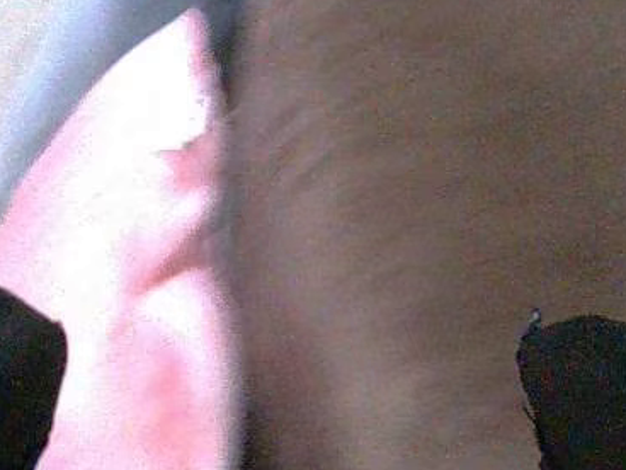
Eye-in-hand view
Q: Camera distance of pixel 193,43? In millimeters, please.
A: approx. 349 mm
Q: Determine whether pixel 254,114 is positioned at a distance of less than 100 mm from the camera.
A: no
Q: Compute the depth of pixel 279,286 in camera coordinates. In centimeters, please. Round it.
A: approx. 23 cm
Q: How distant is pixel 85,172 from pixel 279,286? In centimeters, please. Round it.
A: approx. 11 cm
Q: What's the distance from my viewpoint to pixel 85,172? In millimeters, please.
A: approx. 281 mm
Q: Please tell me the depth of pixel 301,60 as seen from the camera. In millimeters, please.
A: approx. 285 mm
